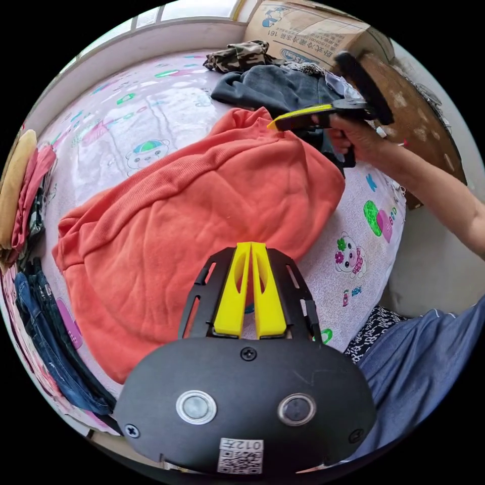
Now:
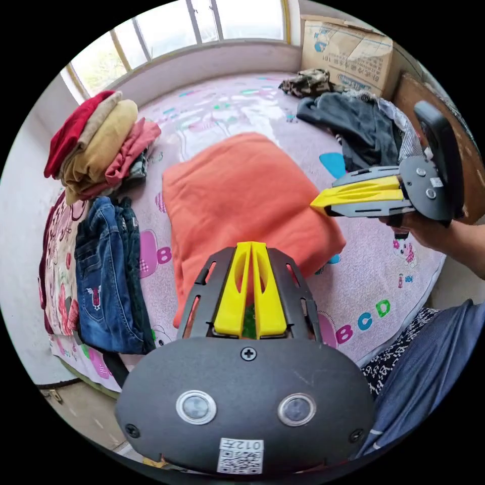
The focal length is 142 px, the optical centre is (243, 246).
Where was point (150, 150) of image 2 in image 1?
[46, 185]
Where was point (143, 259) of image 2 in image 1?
[69, 330]
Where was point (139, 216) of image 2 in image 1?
[50, 281]
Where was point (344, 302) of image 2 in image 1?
hidden
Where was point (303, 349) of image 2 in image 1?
on the gripper
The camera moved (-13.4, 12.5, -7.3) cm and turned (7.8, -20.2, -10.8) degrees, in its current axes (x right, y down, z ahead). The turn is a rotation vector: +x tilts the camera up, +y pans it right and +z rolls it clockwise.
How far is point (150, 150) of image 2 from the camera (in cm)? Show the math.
Match in image 1: (46, 185)
Lens distortion: too large to triangulate
Estimated depth ≈ 45.4 cm
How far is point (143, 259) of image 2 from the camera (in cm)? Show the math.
Match in image 1: (69, 330)
Lens distortion: too large to triangulate
Estimated depth ≈ 33.7 cm
